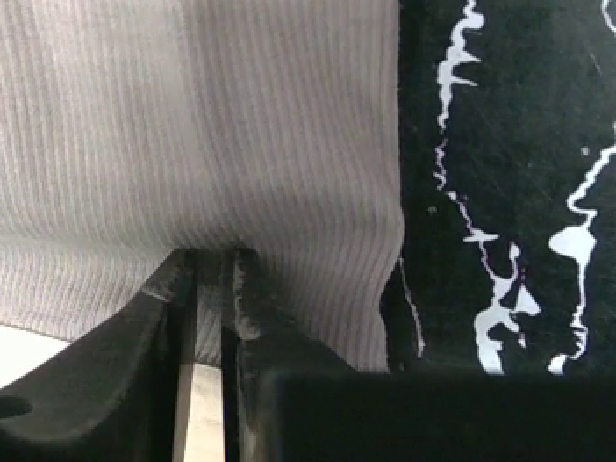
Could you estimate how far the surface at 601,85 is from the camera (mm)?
115
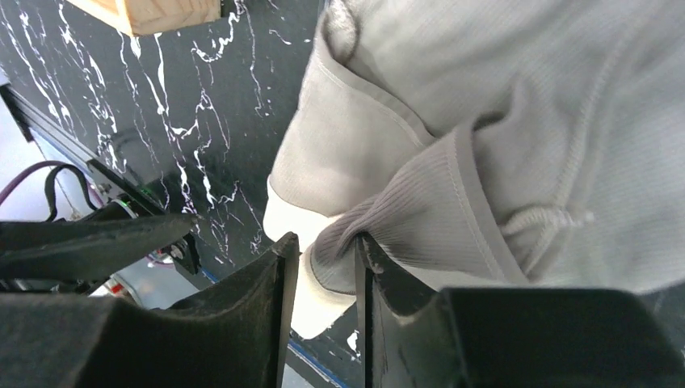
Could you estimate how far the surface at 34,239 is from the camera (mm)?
152
